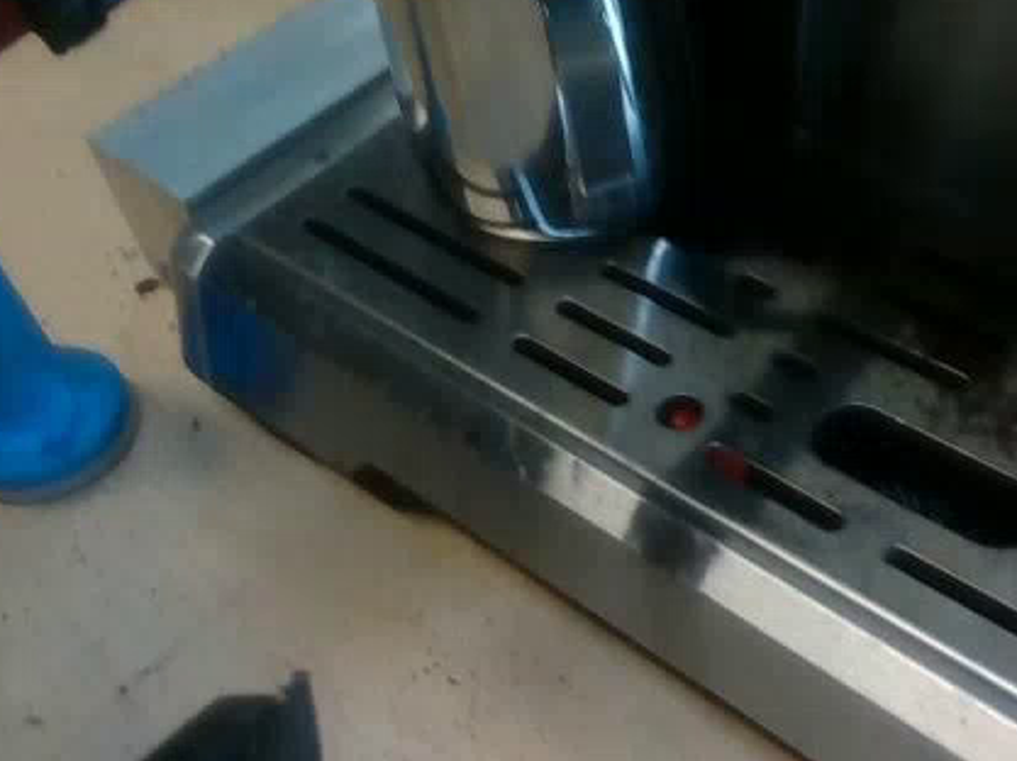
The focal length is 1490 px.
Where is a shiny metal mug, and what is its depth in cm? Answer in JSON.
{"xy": [528, 1], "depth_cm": 33.4}
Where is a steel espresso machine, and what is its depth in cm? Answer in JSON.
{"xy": [896, 274], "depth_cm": 36.6}
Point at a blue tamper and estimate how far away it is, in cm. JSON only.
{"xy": [40, 425], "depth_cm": 41.3}
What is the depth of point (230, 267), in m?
0.398
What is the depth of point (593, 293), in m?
0.372
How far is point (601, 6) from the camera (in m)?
0.341
